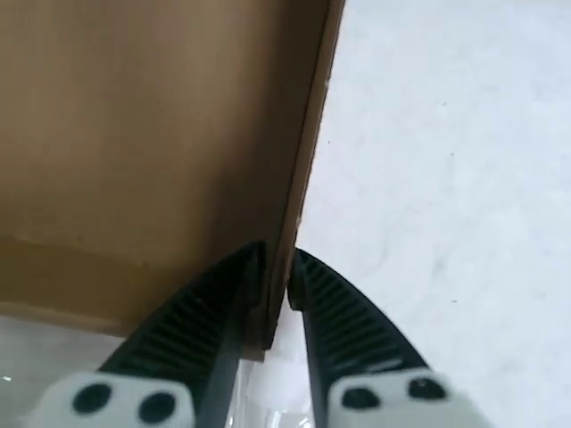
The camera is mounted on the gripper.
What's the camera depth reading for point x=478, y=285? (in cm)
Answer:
Approximately 16.9 cm
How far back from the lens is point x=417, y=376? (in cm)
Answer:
Approximately 8.1 cm
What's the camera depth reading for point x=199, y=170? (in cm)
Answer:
Approximately 16.4 cm
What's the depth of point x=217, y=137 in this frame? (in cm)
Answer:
Approximately 16.5 cm
